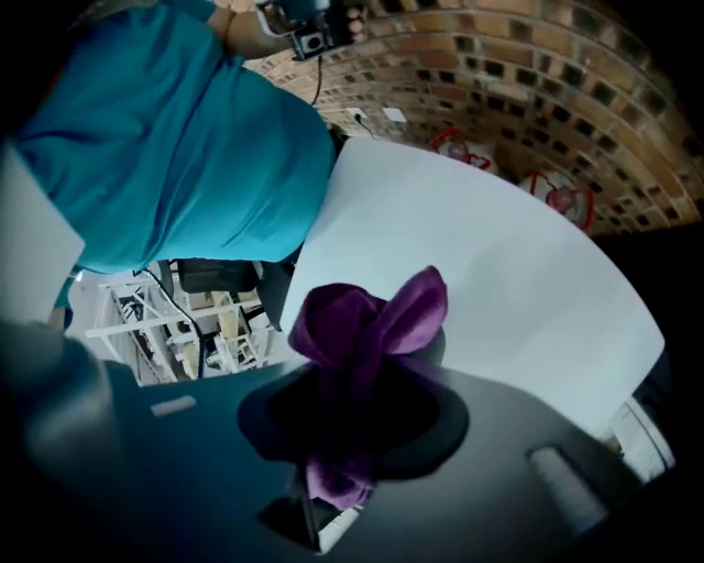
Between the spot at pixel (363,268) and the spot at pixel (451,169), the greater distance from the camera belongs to the spot at pixel (363,268).
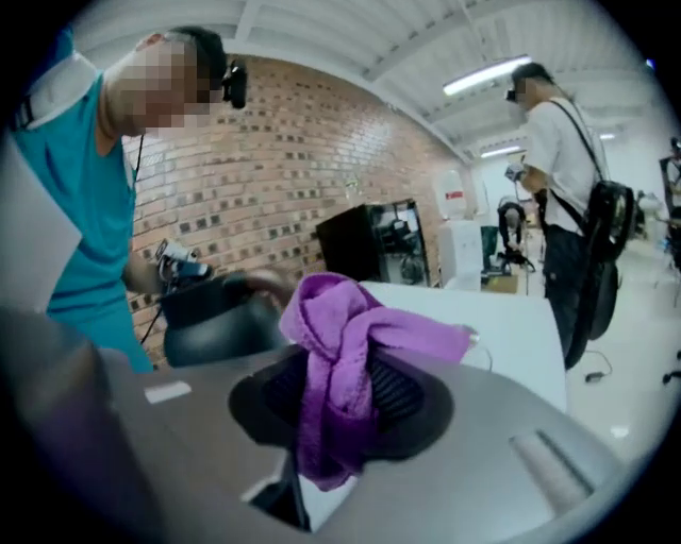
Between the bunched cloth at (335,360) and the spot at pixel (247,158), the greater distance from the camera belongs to the spot at pixel (247,158).
